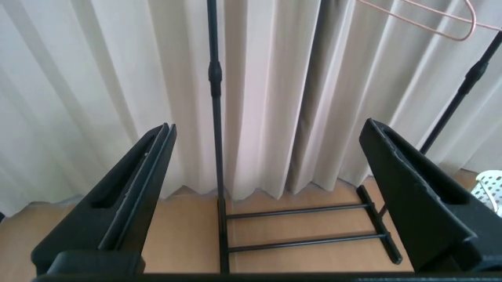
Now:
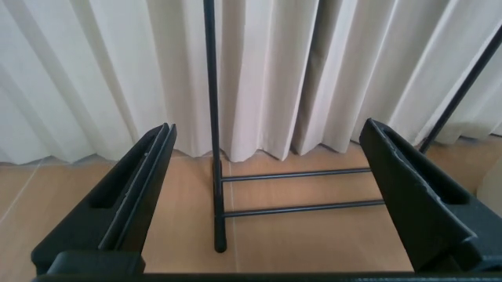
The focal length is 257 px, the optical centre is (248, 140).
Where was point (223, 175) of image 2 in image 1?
[227, 211]
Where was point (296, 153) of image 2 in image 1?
[290, 192]
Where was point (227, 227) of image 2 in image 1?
[230, 262]
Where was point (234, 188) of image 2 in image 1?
[236, 225]
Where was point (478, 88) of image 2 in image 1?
[444, 139]
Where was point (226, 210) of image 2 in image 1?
[229, 246]
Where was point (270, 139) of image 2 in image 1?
[267, 181]
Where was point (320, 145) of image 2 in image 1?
[311, 183]
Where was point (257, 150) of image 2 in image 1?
[256, 189]
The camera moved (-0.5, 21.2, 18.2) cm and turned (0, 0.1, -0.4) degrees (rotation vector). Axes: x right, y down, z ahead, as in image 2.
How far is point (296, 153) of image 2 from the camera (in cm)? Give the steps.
In image 1: (290, 192)
Lens distortion: small
Without the rotation = (290, 192) rotated by (0, -0.1, 0.4) degrees = (289, 192)
Shift in y = 192 - 153 = 39 px
Pixels from centre = 192 - 140 = 52 px
Depth = (focal length * move down - pixels from centre * move ahead) / shift = (257 * 21.2 - 52 * 18.2) / 39 = (5448.4 - 946.4) / 39 = 4502 / 39 = 115.4 cm
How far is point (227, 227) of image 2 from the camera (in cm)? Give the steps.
In image 1: (230, 262)
Lens distortion: small
Without the rotation = (230, 262) rotated by (0, -0.1, 0.4) degrees = (229, 262)
Shift in y = 262 - 227 = 35 px
Pixels from centre = 262 - 140 = 122 px
Depth = (focal length * move down - pixels from centre * move ahead) / shift = (257 * 21.2 - 122 * 18.2) / 35 = (5448.4 - 2220.4) / 35 = 3228 / 35 = 92.2 cm
